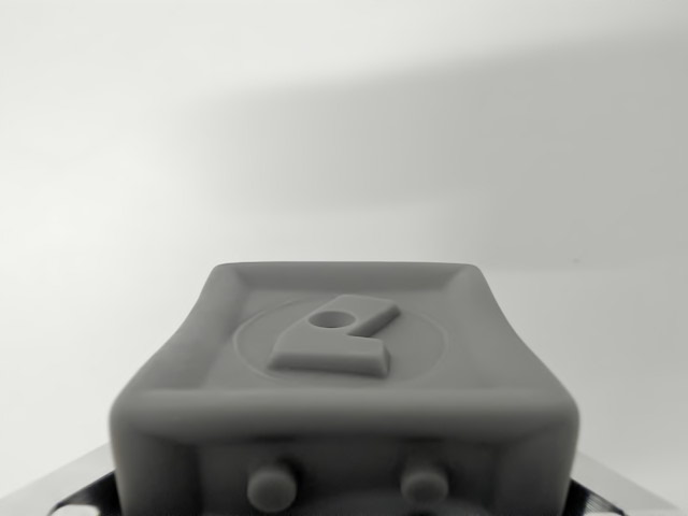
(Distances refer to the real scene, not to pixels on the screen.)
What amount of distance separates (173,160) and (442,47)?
10.3cm

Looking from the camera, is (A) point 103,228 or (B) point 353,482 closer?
(B) point 353,482

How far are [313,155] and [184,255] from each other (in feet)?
0.203

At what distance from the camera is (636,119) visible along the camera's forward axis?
194mm

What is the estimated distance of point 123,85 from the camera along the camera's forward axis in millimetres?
190

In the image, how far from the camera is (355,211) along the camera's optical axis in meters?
0.202

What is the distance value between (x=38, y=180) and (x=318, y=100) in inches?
4.17

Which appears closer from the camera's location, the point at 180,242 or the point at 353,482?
the point at 353,482

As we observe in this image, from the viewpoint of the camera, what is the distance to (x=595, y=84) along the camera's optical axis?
0.190m

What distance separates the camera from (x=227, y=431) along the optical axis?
67 millimetres

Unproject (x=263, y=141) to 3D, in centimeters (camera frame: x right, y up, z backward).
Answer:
(-3.2, 4.2, -19.5)

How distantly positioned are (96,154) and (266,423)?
0.163 meters

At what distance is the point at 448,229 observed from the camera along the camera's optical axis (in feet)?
0.669

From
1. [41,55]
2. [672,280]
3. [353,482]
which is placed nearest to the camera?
[353,482]

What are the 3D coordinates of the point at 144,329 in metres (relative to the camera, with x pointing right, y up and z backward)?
(-0.081, -0.027, -0.214)

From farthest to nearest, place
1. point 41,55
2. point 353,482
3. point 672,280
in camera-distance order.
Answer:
1. point 672,280
2. point 41,55
3. point 353,482

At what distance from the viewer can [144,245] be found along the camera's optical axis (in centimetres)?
20.5

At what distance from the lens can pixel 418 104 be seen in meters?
0.192

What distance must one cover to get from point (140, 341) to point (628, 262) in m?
0.191

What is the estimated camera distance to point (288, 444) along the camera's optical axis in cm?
6.8

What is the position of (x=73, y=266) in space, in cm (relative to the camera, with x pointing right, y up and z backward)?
(-10.6, -0.2, -20.8)

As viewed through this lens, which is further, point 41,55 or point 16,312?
point 16,312

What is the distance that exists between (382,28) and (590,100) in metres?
0.077
